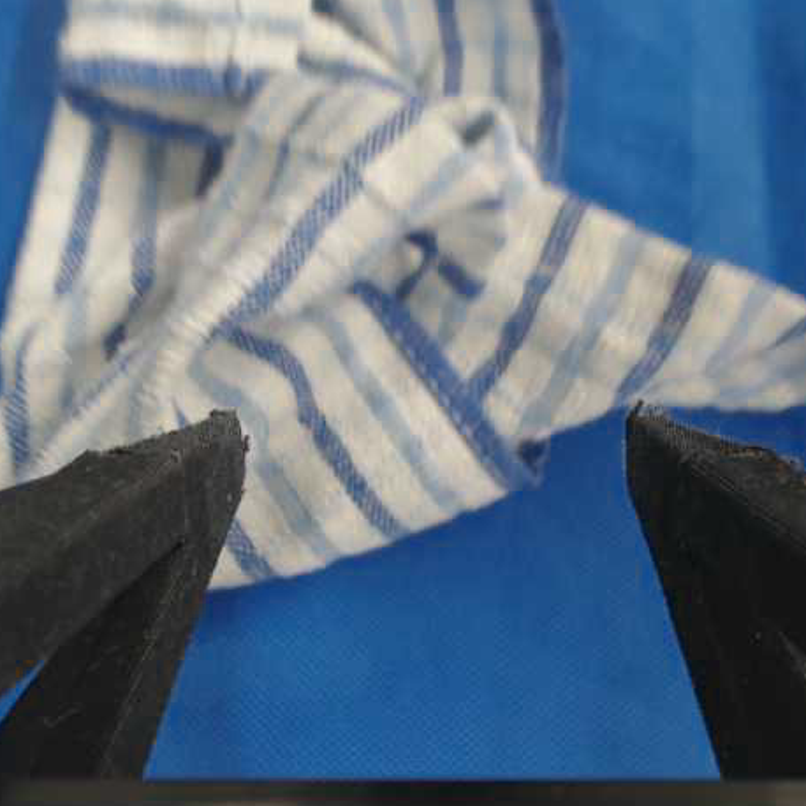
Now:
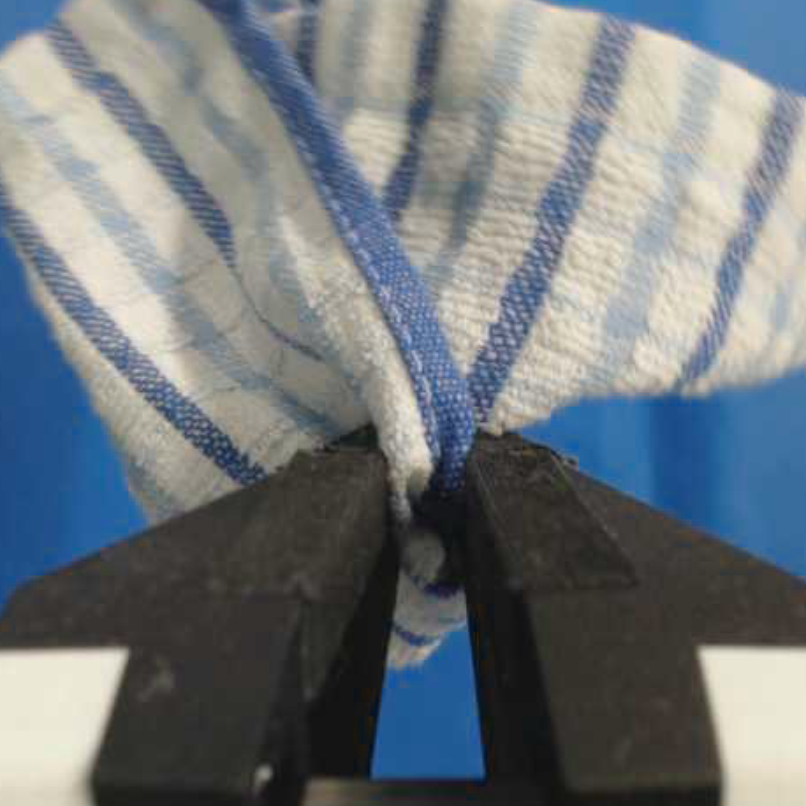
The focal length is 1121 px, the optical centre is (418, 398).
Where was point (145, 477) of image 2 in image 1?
moved
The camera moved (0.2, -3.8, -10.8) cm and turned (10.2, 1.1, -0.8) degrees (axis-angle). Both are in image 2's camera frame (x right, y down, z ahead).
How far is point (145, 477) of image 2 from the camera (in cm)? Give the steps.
In image 1: it moved, so can't triangulate
Depth by eye ≈ 14.0 cm
